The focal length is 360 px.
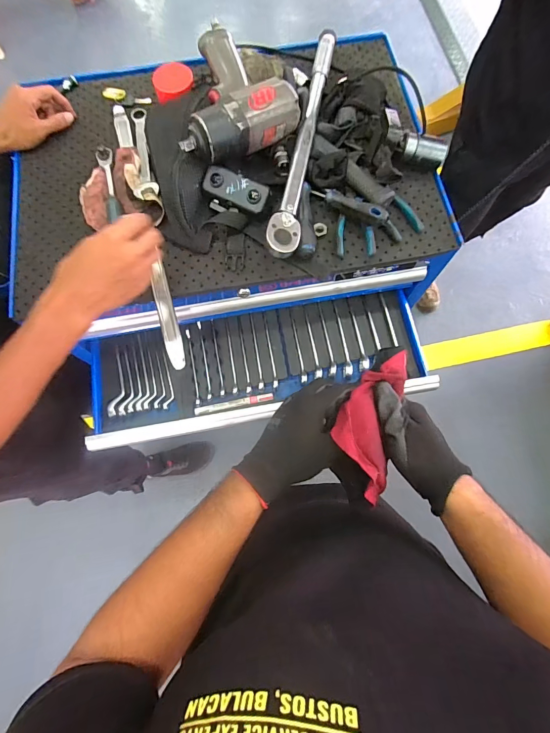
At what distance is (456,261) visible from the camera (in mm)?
1521

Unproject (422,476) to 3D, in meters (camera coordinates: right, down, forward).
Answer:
(0.147, 0.110, 0.363)

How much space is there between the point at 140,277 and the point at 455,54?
2559 millimetres

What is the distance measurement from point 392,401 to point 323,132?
45.8 centimetres

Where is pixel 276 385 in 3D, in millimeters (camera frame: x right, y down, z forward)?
(3, 35, 656)

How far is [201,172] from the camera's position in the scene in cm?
54.3

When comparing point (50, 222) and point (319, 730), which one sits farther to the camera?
point (50, 222)

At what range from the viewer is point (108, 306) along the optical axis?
0.43 metres

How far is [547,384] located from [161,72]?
157.9 centimetres

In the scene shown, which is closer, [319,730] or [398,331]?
[319,730]

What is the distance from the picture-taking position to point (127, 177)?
56.1cm

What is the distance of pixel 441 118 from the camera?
181.5 cm

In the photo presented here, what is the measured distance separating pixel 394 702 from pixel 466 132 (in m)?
1.01

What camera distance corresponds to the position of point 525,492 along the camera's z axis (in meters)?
1.47

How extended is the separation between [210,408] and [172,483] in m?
1.15

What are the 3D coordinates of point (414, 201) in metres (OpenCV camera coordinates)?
(0.220, -0.260, 0.575)

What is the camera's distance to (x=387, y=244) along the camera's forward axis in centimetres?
55.0

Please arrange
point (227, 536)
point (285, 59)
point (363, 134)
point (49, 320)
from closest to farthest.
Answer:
point (227, 536) → point (49, 320) → point (363, 134) → point (285, 59)

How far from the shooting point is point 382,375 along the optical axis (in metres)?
0.41

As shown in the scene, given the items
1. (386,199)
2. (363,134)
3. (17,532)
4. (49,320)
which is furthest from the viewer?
(17,532)

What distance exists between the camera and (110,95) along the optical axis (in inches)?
25.84

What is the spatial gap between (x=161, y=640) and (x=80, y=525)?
1.44 meters

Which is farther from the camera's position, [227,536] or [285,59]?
[285,59]
